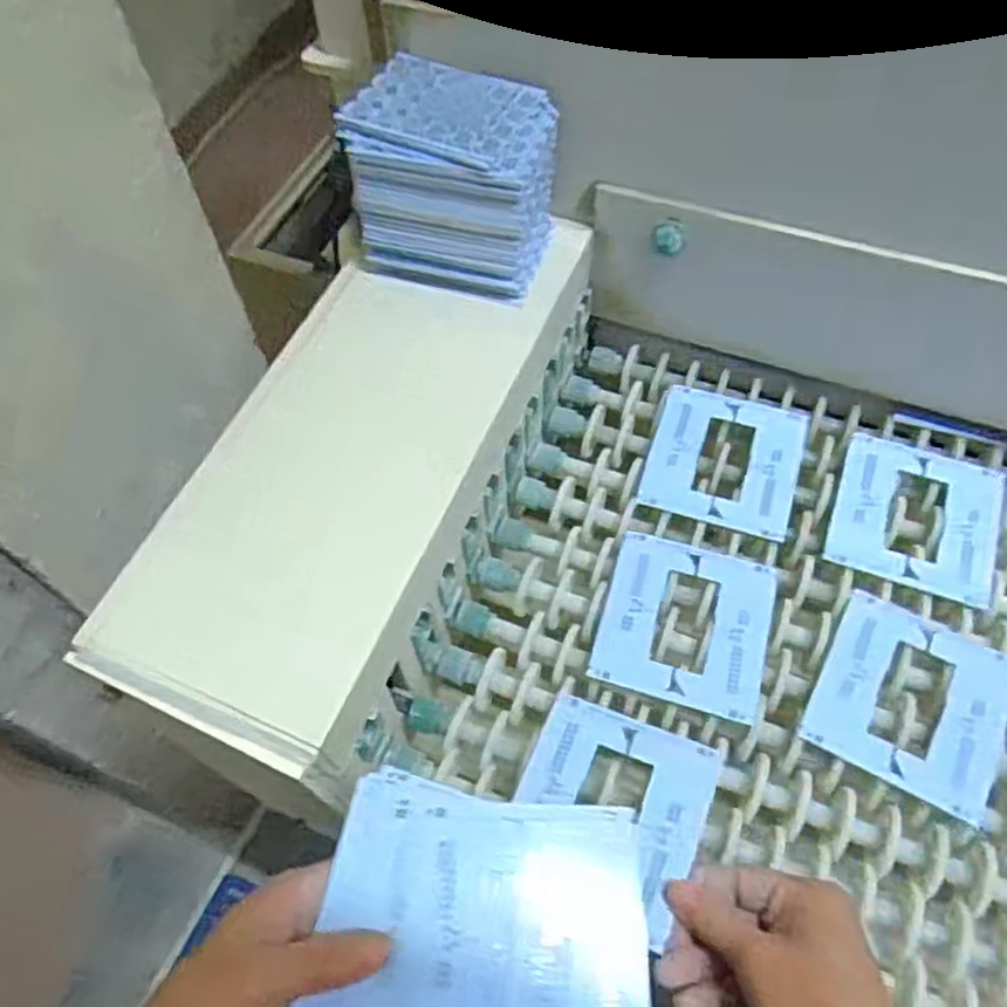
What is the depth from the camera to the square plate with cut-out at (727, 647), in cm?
50.6
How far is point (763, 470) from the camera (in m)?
0.567
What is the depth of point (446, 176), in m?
0.481
